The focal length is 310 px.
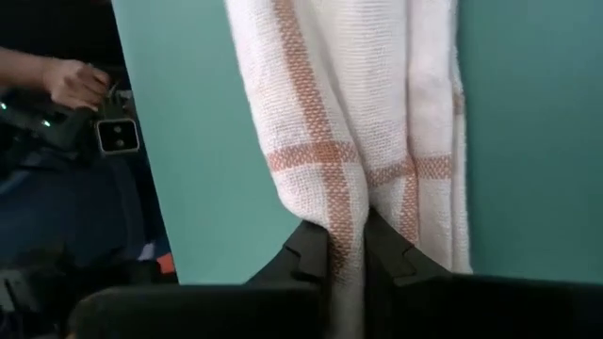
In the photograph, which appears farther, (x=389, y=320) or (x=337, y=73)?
(x=337, y=73)

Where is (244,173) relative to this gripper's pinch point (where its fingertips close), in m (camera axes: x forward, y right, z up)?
(0.094, -0.049, 0.017)

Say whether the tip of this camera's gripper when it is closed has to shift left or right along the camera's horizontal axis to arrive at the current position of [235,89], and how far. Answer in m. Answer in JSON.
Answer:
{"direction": "left", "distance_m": 0.054}

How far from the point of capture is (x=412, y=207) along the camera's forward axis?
0.106 m

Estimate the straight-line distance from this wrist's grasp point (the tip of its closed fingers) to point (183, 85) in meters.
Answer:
0.201

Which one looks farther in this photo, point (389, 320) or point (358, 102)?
point (358, 102)

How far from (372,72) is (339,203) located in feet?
0.142

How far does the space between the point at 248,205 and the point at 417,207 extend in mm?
124

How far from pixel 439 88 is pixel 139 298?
101 mm

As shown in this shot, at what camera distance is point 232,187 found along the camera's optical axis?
21.8 centimetres

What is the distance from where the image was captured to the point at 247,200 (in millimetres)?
205

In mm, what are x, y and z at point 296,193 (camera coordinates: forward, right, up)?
(95, -2, -7)

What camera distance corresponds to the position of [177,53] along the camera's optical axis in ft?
0.827

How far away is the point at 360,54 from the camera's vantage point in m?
0.096

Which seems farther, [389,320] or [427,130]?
[427,130]

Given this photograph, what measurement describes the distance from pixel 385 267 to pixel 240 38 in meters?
0.084

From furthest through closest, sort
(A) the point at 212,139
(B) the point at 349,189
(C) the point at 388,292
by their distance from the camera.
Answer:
(A) the point at 212,139
(B) the point at 349,189
(C) the point at 388,292

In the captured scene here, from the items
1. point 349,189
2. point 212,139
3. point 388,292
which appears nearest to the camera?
point 388,292

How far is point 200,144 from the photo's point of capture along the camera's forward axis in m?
0.244

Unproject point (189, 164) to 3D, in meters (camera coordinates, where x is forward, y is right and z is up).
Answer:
(0.263, -0.097, 0.006)

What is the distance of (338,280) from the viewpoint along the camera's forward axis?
88 mm

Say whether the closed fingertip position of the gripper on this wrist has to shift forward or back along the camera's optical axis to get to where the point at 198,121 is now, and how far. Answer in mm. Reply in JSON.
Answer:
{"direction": "forward", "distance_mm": 130}

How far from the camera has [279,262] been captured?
0.066 m

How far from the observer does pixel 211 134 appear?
0.228m

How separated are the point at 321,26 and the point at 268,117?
0.034 metres

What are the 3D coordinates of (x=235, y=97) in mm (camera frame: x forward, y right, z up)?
(197, -43, 48)

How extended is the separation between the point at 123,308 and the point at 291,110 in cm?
7.2
